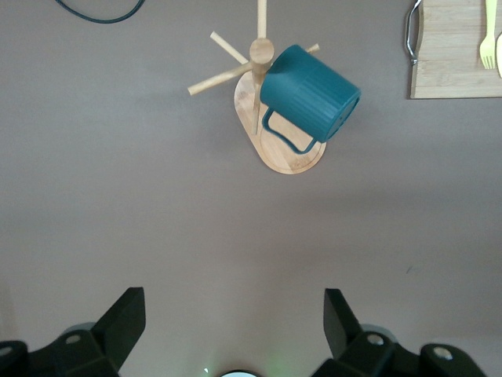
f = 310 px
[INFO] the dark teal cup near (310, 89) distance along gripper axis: 17.9 cm
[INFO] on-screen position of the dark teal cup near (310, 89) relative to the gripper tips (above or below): above
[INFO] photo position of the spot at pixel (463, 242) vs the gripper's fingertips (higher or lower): higher
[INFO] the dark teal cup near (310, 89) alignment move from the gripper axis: 7.1 cm to the right / 15.8 cm up
